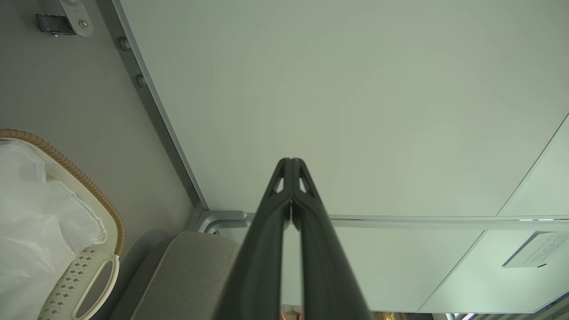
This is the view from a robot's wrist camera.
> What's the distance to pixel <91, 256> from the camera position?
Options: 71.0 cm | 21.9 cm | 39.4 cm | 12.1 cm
39.4 cm
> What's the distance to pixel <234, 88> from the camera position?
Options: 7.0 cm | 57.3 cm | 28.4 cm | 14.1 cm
57.3 cm
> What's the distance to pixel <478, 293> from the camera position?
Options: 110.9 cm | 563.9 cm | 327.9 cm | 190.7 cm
110.9 cm
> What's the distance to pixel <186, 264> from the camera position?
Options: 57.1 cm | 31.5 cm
57.1 cm
